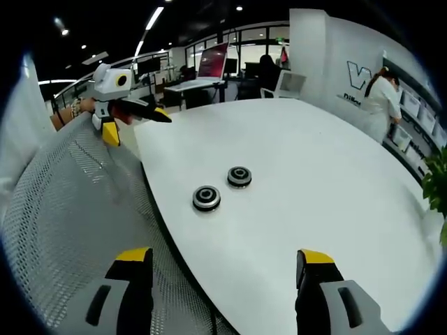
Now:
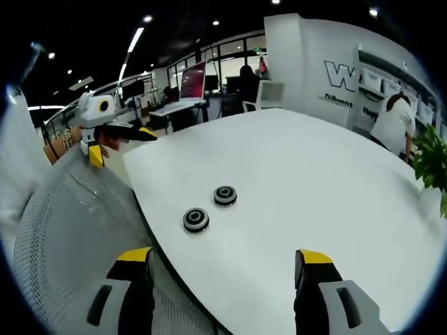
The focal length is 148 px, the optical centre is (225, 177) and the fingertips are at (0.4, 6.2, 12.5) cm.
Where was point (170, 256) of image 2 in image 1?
[174, 235]
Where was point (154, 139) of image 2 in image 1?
[169, 121]
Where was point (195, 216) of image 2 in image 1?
[207, 194]
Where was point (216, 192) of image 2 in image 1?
[230, 172]
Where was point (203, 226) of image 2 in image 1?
[213, 206]
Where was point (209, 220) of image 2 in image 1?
[220, 201]
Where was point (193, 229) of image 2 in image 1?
[203, 208]
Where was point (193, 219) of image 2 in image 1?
[203, 197]
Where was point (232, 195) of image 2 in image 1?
[247, 177]
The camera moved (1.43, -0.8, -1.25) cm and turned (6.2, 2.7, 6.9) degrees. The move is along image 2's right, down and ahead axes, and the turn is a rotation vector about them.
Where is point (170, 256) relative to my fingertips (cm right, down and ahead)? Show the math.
Same point in image 1: (174, 235)
Lens distortion: too large to triangulate
Estimated depth ≈ 19.0 cm
Right of the camera ≈ -8.3 cm
Down from the camera ≈ 11.9 cm
Offset = (right, down, depth) − fingertips = (-8.3, 11.9, 19.0) − (0.4, 6.2, 12.5) = (-8.7, 5.7, 6.5) cm
If I closed now, would that point be between the fingertips? no
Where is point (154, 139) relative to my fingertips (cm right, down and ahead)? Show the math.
Same point in image 1: (169, 121)
Lens distortion: too large to triangulate
Estimated depth ≈ 28.8 cm
Right of the camera ≈ -15.3 cm
Down from the camera ≈ -8.3 cm
Offset = (right, down, depth) − fingertips = (-15.3, -8.3, 28.8) − (0.4, 6.2, 12.5) = (-15.7, -14.5, 16.3) cm
If I closed now, would that point be between the fingertips? no
